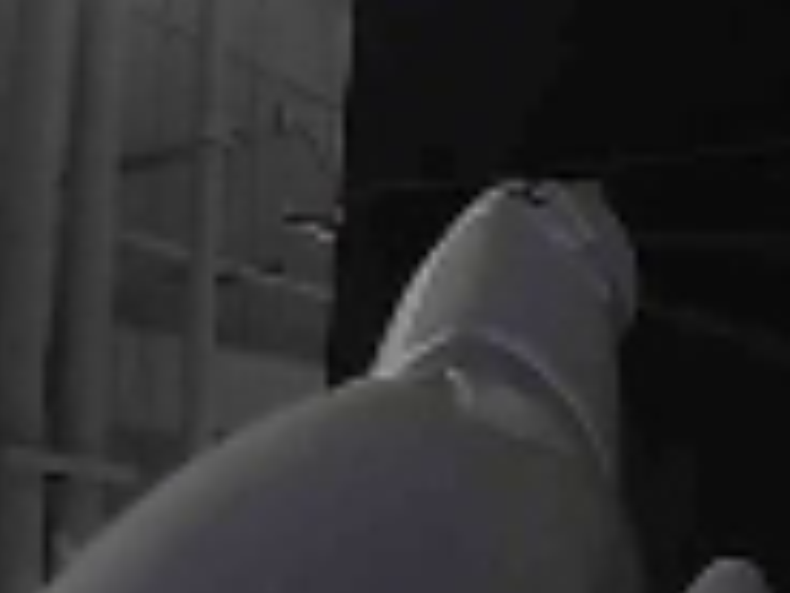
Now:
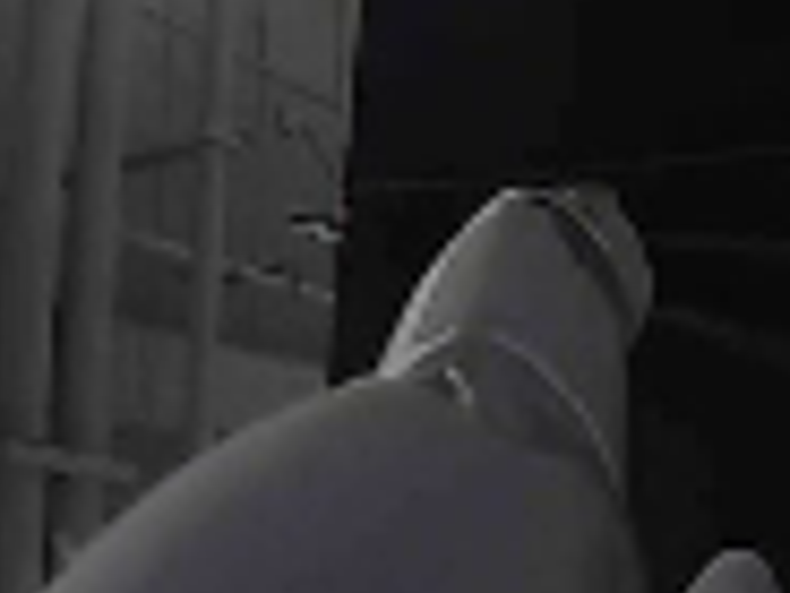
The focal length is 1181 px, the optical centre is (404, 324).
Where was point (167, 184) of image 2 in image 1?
[163, 186]
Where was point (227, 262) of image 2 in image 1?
[223, 262]
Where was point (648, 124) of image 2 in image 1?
[643, 123]
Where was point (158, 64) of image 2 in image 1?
[154, 66]
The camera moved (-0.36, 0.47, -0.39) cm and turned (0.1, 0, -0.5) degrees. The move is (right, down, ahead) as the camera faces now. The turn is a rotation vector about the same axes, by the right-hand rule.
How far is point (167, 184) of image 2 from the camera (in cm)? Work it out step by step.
Same point in image 1: (163, 186)
Lens distortion: too large to triangulate
Depth ≈ 248.3 cm
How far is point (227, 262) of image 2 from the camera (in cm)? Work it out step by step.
Same point in image 1: (223, 262)
Lens distortion: too large to triangulate
Depth ≈ 249.0 cm
